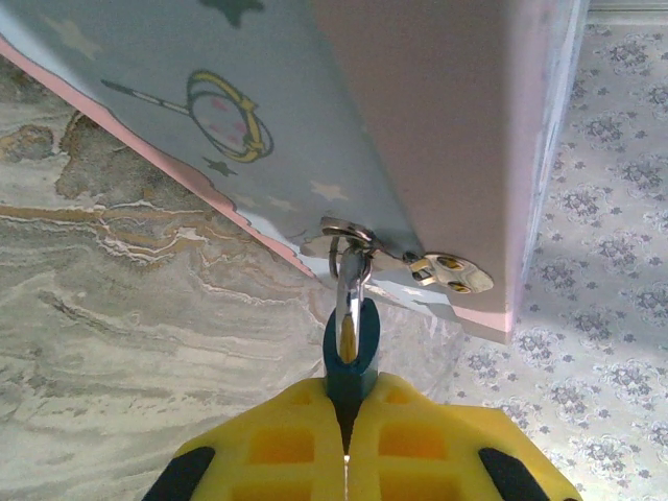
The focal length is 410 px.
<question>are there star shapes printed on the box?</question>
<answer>yes, there are a few stars printed on it.</answer>
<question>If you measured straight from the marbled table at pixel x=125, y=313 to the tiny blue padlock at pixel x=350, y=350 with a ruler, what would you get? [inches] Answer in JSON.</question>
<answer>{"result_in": 2.6}</answer>
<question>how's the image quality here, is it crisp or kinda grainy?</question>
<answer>it's a bit grainy and soft, but the main things are still easy to make out.</answer>
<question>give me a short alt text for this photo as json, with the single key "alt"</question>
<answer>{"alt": "yellow gripper fingers holding a dark teal item with a silver loop at the metal clasp of a pink and blue box"}</answer>
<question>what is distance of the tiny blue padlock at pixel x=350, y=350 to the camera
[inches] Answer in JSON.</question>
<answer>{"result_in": 3.0}</answer>
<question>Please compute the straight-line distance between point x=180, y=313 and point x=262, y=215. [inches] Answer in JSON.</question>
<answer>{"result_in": 1.7}</answer>
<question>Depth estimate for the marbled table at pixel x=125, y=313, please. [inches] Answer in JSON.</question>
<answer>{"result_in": 4.2}</answer>
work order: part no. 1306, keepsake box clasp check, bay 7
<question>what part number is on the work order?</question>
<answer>part no. 1306</answer>
